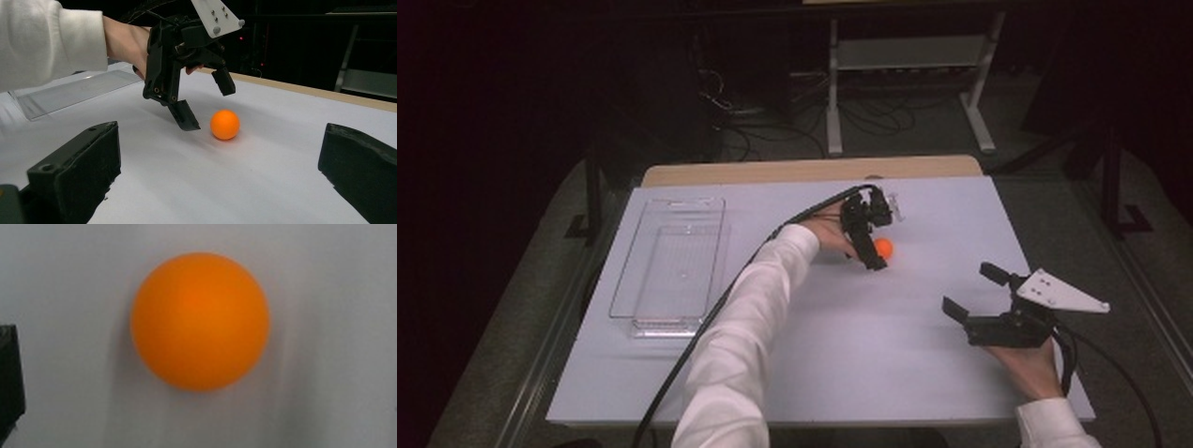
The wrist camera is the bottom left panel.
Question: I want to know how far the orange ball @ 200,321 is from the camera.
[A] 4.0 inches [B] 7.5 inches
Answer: [A] 4.0 inches

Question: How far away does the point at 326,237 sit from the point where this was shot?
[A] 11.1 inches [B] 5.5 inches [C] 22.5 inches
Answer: [B] 5.5 inches

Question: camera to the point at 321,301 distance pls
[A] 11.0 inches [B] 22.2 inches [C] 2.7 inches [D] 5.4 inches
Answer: [D] 5.4 inches

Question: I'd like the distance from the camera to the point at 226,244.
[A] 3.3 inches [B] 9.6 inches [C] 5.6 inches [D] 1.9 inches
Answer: [C] 5.6 inches

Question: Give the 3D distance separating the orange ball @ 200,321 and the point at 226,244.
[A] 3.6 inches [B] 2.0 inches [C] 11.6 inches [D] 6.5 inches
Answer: [B] 2.0 inches

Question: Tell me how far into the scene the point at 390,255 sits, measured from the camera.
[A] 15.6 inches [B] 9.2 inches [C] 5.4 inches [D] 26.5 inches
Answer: [C] 5.4 inches

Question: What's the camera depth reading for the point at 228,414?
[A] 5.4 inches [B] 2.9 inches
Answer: [A] 5.4 inches

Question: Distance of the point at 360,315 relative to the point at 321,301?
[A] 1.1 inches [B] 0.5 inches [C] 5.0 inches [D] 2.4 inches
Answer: [B] 0.5 inches

